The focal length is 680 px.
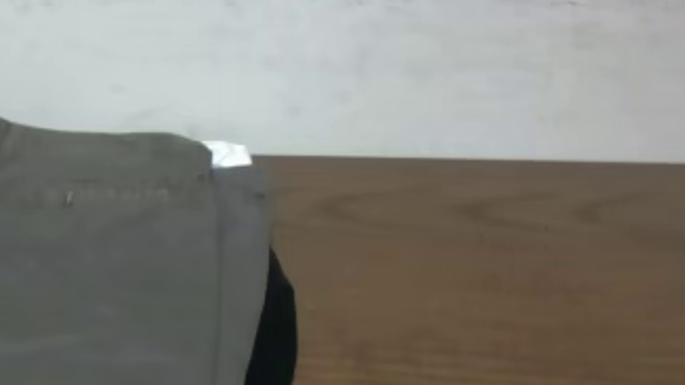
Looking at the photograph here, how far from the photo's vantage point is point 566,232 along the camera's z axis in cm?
52.8

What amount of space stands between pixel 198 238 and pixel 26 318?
0.109m

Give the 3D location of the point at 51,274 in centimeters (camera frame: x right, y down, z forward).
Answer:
(-16.0, 4.5, 35.9)

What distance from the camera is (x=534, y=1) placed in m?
0.590

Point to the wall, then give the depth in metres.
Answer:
(473,1), 0.584 metres

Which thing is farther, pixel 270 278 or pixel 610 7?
pixel 610 7

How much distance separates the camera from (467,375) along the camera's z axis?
0.372 metres

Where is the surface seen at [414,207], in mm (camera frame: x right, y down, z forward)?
(56, 13, 549)

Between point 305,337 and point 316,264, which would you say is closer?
point 305,337

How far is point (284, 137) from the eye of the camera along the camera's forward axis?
2.024ft

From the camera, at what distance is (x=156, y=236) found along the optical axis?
395 mm

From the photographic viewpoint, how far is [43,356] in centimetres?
30.7

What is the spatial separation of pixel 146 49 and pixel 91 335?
31.7 centimetres

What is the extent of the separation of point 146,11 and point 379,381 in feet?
1.198

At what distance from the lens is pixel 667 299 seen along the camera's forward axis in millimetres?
458

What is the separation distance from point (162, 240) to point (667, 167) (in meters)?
0.481

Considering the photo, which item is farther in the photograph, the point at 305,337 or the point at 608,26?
the point at 608,26

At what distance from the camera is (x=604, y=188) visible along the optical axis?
1.996 feet
